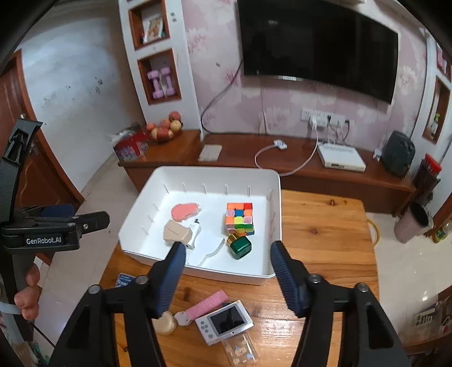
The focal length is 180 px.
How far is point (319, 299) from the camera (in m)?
0.060
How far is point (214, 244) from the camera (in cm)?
35.3
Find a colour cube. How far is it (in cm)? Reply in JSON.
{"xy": [239, 213], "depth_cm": 35.9}
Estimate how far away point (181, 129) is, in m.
1.186
